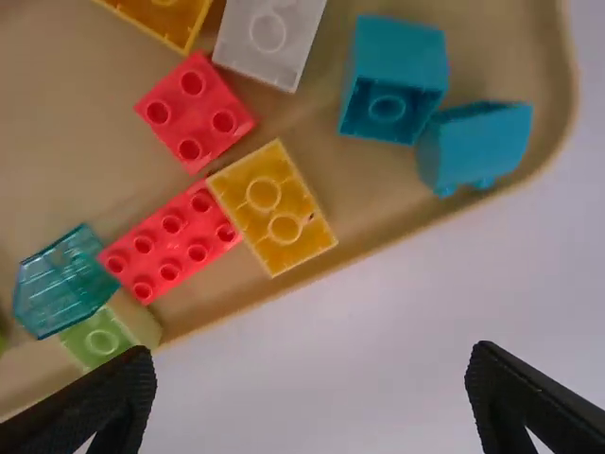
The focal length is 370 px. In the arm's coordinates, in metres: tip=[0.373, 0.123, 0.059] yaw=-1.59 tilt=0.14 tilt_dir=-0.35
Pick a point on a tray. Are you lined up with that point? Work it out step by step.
Tray: at (378, 184)
Spot straight below the gripper: (304, 264)
Gap right in the picture ≈ 0.033 m
Gap up in the picture ≈ 0.030 m
Picture right, in the arm's axes = (cos(yaw), sin(yaw)) = (cos(-1.59), sin(-1.59)) = (-0.019, -1.000)
Picture up, in the arm's axes = (-sin(yaw), cos(yaw)) = (1.000, -0.019)
Move = gap right · picture right + gap up · picture up = 0.033 · (-0.019, -1.000) + 0.030 · (1.000, -0.019) = (0.029, -0.034) m
Goal = tip + move = (0.373, 0.123) + (0.029, -0.034) = (0.402, 0.089) m
Length of the move = √(0.029² + (-0.034)²) = 0.045 m
Lined up (within 0.02 m)? 0.045 ≥ 0.02, so no
